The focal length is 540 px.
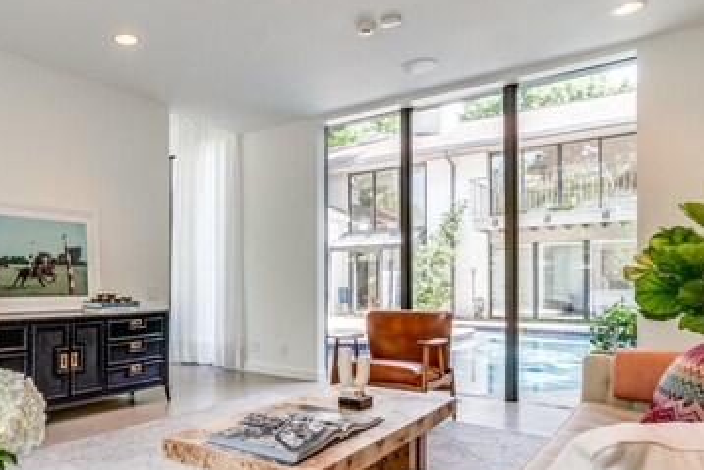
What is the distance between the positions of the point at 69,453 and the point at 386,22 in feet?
11.2

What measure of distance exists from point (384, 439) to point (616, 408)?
4.58ft

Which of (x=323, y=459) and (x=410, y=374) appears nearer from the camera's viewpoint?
(x=323, y=459)

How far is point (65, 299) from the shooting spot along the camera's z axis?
4033 millimetres

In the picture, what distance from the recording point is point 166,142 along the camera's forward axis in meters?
5.22

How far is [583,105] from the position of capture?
4.91 m

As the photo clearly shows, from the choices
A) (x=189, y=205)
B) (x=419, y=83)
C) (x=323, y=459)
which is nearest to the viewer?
(x=323, y=459)

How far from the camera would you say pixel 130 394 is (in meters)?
4.14

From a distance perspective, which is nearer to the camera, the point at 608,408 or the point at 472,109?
the point at 608,408

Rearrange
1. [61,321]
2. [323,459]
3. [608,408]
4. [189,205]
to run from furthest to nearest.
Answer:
[189,205] > [61,321] > [608,408] > [323,459]

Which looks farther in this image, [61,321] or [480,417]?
[480,417]

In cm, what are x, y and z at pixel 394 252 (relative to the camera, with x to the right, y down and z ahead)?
(37, 20, 555)

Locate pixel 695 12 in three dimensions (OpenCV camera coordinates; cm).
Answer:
(213, -140, 415)

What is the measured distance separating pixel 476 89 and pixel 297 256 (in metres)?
2.33

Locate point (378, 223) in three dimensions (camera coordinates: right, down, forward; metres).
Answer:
(0.22, -0.10, 5.69)

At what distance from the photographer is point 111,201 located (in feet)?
15.1

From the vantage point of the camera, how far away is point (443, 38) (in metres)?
4.21

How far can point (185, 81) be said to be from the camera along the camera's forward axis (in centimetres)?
467

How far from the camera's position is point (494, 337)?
503cm

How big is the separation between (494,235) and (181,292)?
378cm

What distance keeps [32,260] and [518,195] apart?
159 inches

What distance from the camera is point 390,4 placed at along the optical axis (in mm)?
3663

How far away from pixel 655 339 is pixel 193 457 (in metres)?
3.63
